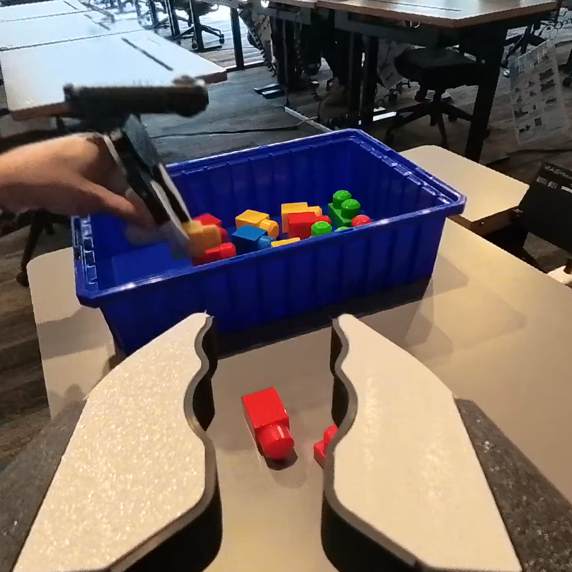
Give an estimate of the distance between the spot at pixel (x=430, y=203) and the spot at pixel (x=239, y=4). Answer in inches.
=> Around 182in.
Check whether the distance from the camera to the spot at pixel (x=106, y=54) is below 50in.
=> No
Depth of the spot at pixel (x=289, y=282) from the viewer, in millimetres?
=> Depth: 488mm.
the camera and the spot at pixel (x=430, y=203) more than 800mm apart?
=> No
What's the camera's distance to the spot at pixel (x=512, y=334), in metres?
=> I'd estimate 0.48m.
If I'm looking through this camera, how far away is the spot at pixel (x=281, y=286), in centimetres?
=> Maybe 49cm.
